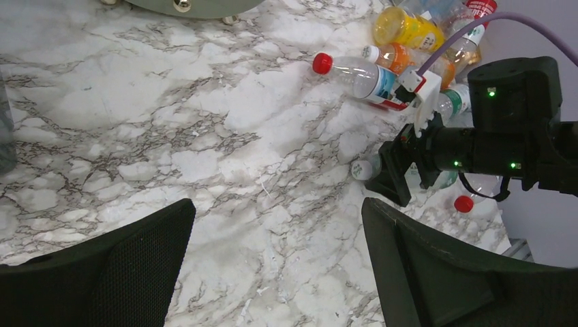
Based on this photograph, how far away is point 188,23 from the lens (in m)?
0.409

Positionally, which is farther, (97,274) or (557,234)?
(557,234)

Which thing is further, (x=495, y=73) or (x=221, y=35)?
(x=221, y=35)

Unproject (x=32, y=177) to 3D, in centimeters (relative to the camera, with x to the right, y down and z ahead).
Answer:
(-26.3, 1.0, 29.6)

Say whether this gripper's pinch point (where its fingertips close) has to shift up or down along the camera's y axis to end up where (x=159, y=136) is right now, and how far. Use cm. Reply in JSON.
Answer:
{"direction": "up", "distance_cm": 5.6}

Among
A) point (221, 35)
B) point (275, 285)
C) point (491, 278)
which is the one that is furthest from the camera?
point (221, 35)

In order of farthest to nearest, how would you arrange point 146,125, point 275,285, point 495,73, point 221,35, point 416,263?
point 221,35 → point 275,285 → point 146,125 → point 495,73 → point 416,263

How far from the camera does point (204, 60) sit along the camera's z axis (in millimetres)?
410

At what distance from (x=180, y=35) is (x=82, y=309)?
407mm

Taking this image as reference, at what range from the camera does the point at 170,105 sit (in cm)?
37.6

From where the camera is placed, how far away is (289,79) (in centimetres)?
47.4

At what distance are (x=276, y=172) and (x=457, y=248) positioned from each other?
356 millimetres

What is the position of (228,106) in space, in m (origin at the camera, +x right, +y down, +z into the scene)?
(-0.089, -0.085, 0.415)

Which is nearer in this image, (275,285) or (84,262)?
(84,262)

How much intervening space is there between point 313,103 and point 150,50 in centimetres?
24.8

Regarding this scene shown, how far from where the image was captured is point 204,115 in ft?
1.299

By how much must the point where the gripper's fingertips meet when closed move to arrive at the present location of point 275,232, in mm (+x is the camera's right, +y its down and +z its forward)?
(-15, 73, 264)

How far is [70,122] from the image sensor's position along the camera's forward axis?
320 millimetres

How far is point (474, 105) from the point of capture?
311mm

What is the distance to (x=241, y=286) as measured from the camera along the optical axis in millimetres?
377

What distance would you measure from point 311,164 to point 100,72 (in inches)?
11.90

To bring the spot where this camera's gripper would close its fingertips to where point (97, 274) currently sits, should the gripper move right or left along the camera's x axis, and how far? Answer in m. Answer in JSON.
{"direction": "left", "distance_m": 0.042}

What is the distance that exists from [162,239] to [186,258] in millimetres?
264

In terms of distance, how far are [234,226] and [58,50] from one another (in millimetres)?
285

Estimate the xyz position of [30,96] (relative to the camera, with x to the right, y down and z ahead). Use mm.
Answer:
(-275, -75, 308)

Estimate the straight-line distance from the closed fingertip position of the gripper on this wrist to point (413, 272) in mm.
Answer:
75

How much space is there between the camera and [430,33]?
591mm
